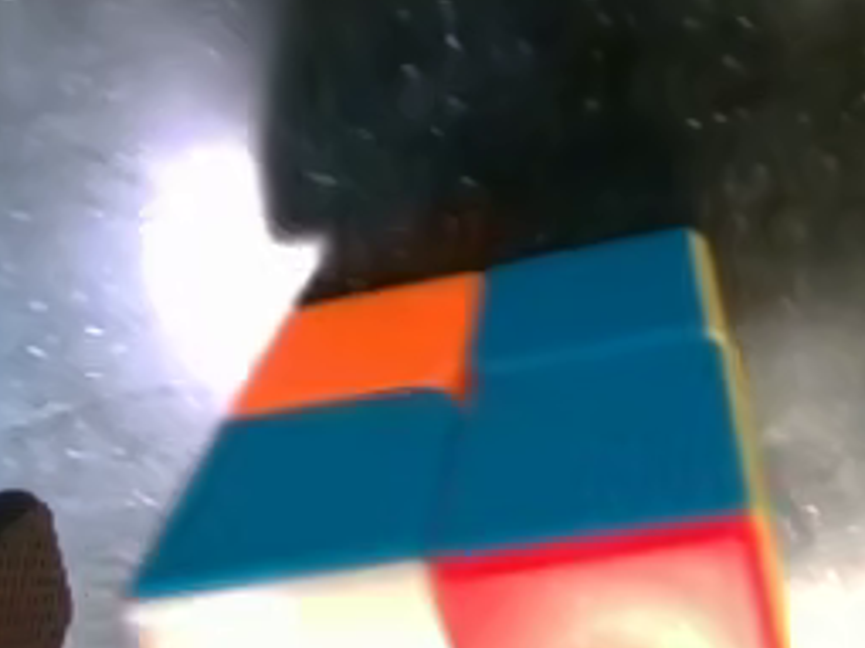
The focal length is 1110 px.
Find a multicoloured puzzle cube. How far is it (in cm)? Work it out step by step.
Pixel: (463, 602)
Edge pixels: (138, 622), (761, 504)
Size in the image = √((761 − 138)² + (622 − 504)²) = 634 px
Real size ≈ 5.0 cm
Distance = focal length × real size ÷ size in the image = 1110 × 5.0 ÷ 634 = 8.8 cm
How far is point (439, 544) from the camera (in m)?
0.086
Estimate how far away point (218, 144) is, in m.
0.128
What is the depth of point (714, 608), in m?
0.084
